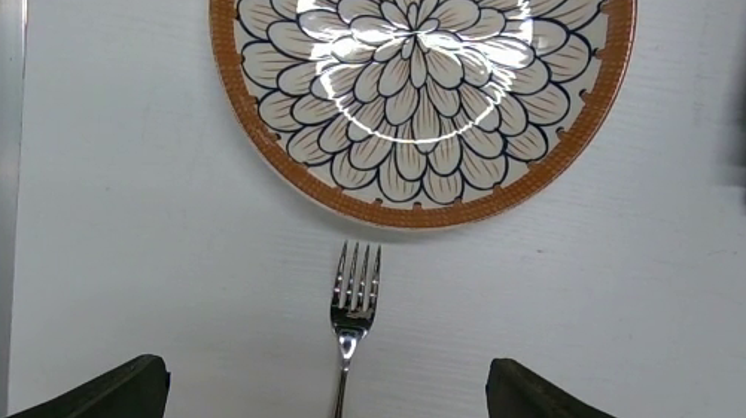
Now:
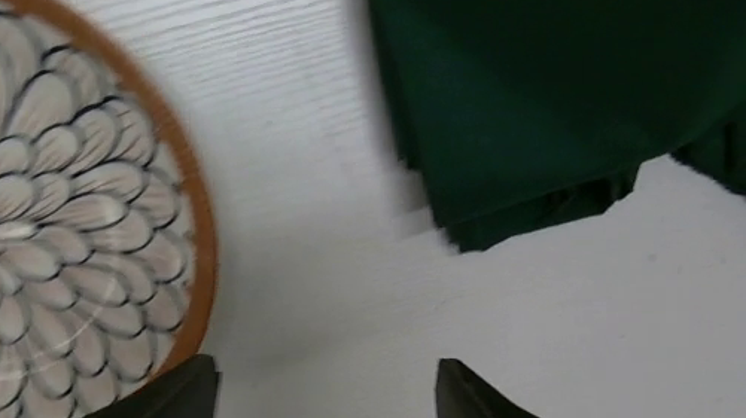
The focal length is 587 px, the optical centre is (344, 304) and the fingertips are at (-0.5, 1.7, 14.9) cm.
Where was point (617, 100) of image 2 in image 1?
out of view
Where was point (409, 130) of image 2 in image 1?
out of view
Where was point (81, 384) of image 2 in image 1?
[431, 177]
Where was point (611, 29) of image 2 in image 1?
out of view
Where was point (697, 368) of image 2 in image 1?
out of view
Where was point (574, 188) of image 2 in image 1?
out of view
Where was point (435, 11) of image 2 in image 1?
out of view
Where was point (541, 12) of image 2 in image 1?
out of view
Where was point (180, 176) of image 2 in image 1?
[605, 43]
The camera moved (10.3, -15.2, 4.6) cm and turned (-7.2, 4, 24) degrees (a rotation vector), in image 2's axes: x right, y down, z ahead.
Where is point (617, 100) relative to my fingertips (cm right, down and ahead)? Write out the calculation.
In image 1: out of view, so can't triangulate
Depth ≈ 22.9 cm
Right of the camera ≈ 10.8 cm
Down from the camera ≈ -8.1 cm
From the fingertips = (right, down, depth) - fingertips = (10.8, -8.1, 22.9) - (-0.5, 1.7, 14.9) = (11.3, -9.8, 8.0) cm
Would the fingertips close on that exact spot? no
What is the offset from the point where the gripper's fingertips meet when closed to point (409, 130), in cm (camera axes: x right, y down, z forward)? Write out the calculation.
In image 1: out of view, so can't triangulate
Depth ≈ 23.5 cm
Right of the camera = (x - centre x) × depth / focal length = (409 - 344) × 23.5 / 587 = 2.6 cm
Down from the camera = (y - centre y) × depth / focal length = (130 - 304) × 23.5 / 587 = -7.0 cm
From the fingertips = (right, down, depth) - fingertips = (2.6, -7.0, 23.5) - (-0.5, 1.7, 14.9) = (3.1, -8.7, 8.6) cm
Would the fingertips close on that exact spot? no
